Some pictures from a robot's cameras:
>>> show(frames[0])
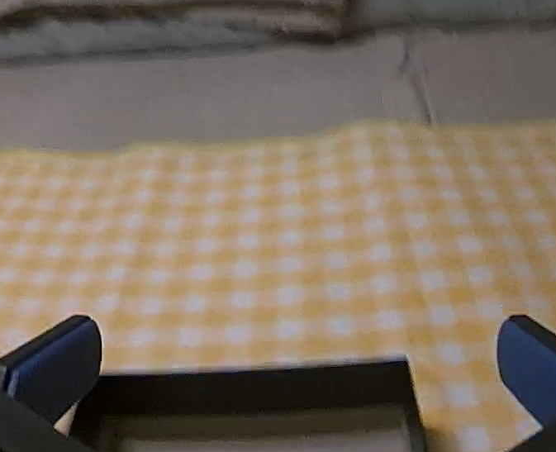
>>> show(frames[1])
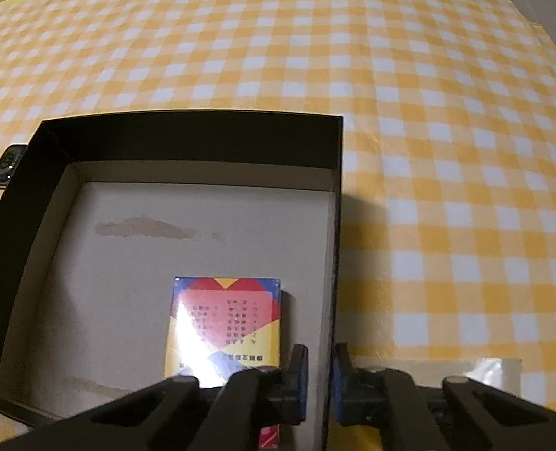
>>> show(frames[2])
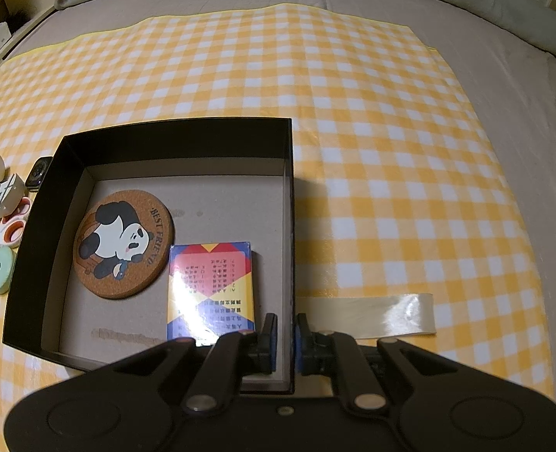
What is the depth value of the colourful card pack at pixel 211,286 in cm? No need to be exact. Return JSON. {"answer_cm": 19}
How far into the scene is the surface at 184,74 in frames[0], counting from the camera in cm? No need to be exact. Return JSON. {"answer_cm": 92}
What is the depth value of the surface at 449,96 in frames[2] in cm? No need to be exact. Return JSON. {"answer_cm": 34}
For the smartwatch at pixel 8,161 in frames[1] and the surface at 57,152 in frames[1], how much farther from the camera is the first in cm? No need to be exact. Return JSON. {"answer_cm": 5}
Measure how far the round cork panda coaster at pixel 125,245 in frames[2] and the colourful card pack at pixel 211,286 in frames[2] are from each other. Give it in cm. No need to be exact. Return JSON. {"answer_cm": 9}
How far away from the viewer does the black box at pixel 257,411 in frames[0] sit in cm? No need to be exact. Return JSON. {"answer_cm": 37}
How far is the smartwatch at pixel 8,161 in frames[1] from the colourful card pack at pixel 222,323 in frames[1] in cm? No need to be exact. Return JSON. {"answer_cm": 27}
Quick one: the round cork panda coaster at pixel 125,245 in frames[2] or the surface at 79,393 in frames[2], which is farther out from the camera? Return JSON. {"answer": "round cork panda coaster at pixel 125,245 in frames[2]"}
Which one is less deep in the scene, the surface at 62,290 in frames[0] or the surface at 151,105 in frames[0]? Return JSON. {"answer": "surface at 62,290 in frames[0]"}
